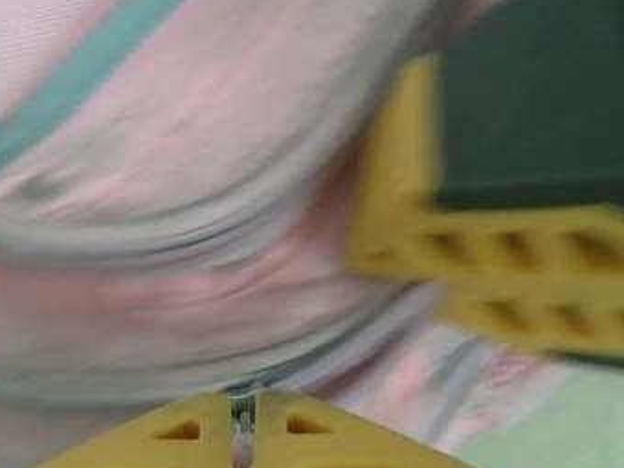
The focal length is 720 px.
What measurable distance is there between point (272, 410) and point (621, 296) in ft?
0.179

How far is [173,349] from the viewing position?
137 millimetres

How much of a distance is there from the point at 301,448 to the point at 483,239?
5.2 centimetres

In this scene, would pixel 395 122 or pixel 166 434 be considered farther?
pixel 395 122

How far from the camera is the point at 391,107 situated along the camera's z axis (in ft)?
0.418

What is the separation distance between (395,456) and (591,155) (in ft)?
0.148

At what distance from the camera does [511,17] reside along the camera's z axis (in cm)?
12.0

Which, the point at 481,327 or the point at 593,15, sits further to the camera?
the point at 481,327

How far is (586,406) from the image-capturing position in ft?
0.915

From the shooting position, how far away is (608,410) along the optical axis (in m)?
0.281

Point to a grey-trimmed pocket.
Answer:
(114, 21)

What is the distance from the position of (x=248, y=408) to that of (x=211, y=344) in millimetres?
53

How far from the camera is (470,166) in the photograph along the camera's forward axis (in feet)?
0.344

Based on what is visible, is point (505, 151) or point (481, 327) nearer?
point (505, 151)

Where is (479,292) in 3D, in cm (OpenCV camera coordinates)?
(2.8, 1.0, 12.7)

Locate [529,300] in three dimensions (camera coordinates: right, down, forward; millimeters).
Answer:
(35, 10, 123)

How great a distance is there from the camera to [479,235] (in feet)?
0.379

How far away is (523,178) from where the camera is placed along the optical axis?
0.098 meters
